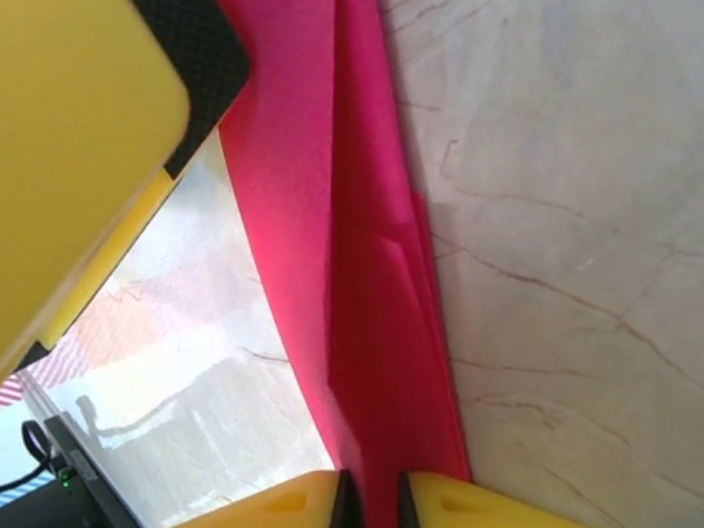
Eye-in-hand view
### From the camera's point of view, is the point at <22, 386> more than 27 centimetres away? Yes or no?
yes

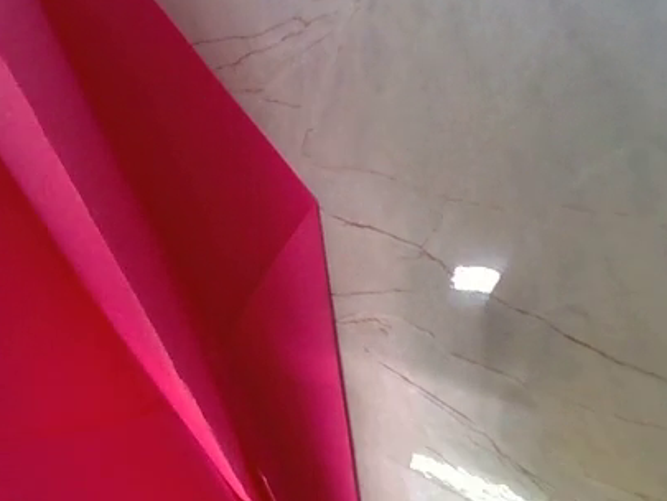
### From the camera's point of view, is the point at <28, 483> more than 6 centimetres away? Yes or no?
yes

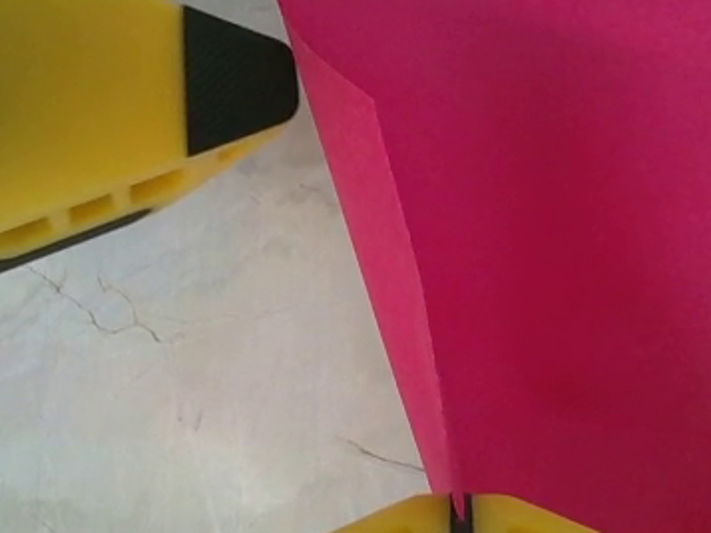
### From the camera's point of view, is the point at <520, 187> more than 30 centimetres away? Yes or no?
no

